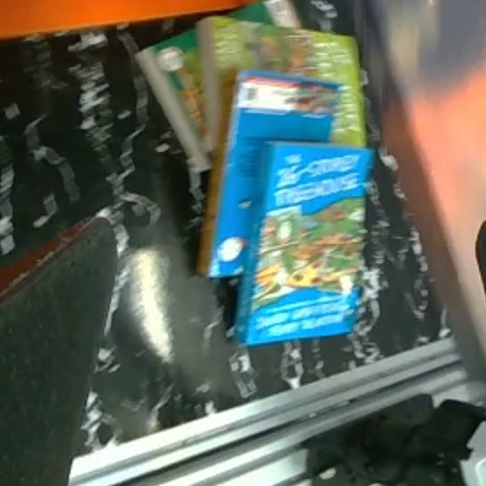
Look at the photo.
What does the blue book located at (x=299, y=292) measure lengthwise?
Approx. 198 millimeters

